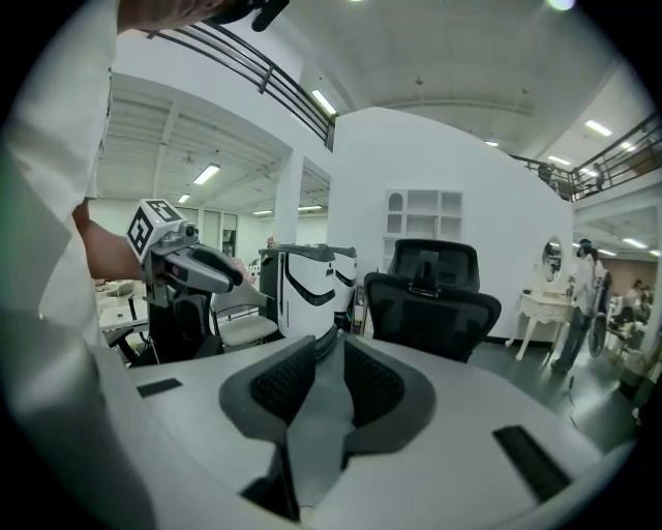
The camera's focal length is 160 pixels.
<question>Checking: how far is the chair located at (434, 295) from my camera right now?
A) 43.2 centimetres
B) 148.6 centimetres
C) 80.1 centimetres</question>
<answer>A)</answer>
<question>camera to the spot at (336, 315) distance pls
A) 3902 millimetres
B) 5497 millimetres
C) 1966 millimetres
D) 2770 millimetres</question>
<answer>C)</answer>
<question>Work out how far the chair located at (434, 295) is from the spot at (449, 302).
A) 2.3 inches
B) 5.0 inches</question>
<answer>A)</answer>
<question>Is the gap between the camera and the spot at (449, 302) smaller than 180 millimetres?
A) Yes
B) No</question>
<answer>B)</answer>
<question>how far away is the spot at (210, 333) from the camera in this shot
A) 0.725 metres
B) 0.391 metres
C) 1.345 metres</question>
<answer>A)</answer>
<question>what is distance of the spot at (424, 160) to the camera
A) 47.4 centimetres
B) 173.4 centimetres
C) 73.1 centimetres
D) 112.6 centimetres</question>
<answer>B)</answer>
